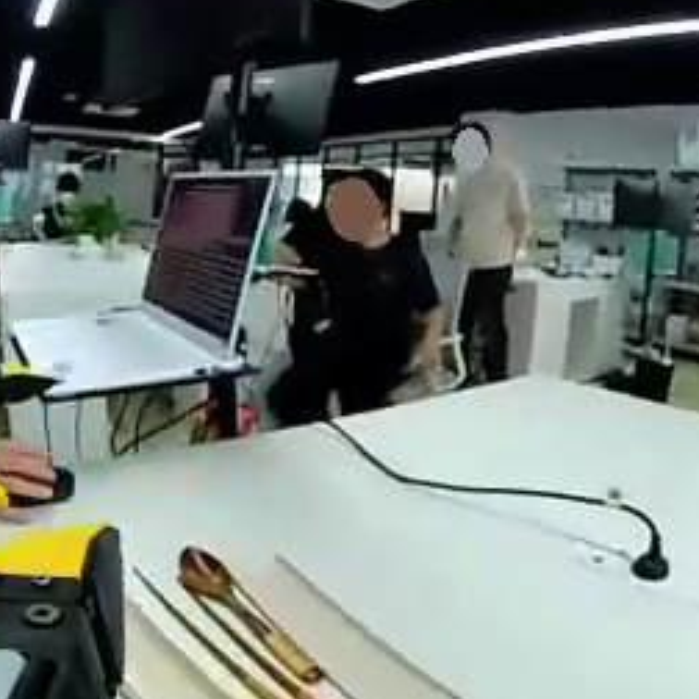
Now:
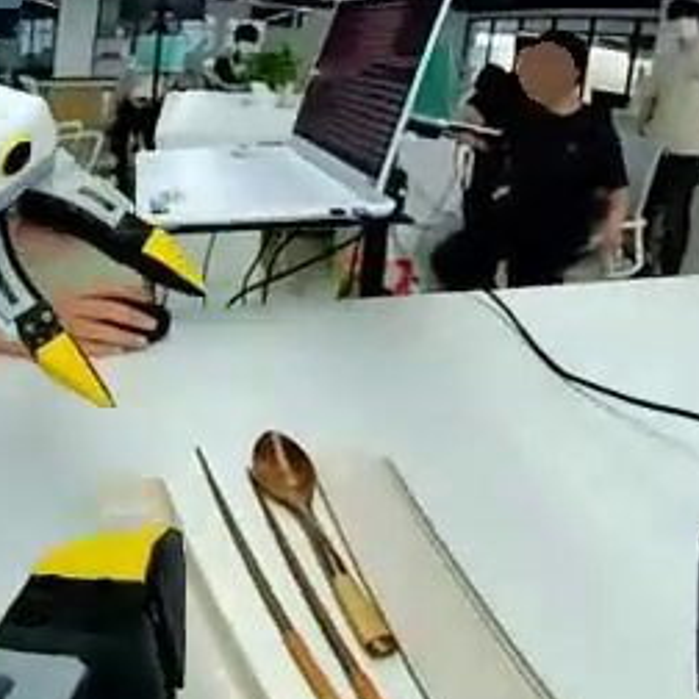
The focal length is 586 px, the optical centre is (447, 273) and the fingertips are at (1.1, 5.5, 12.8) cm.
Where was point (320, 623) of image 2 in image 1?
[262, 667]
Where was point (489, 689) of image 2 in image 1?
[398, 690]
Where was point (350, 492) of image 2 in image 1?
[258, 581]
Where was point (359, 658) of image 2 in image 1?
[299, 684]
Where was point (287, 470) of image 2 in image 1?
[209, 573]
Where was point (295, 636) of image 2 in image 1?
[247, 676]
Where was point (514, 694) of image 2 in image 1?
[417, 690]
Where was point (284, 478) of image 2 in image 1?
[209, 579]
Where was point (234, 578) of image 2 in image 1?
[189, 643]
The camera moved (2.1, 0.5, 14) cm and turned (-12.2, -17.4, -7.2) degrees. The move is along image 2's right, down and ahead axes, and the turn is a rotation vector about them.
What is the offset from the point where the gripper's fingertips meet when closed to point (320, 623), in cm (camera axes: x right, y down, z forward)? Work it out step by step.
Match in image 1: (262, 667)
Lens distortion: too large to triangulate
Depth ≈ 25.1 cm
Right of the camera ≈ -6.3 cm
Down from the camera ≈ 17.6 cm
Offset = (right, down, depth) − fingertips = (-6.3, 17.6, 25.1) − (1.1, 5.5, 12.8) = (-7.4, 12.1, 12.3) cm
Between the fingers? no
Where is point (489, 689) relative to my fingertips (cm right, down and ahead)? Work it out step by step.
Match in image 1: (398, 690)
Lens distortion: too large to triangulate
Depth ≈ 22.6 cm
Right of the camera ≈ 2.0 cm
Down from the camera ≈ 19.8 cm
Offset = (right, down, depth) − fingertips = (2.0, 19.8, 22.6) − (1.1, 5.5, 12.8) = (0.9, 14.3, 9.8) cm
Between the fingers? no
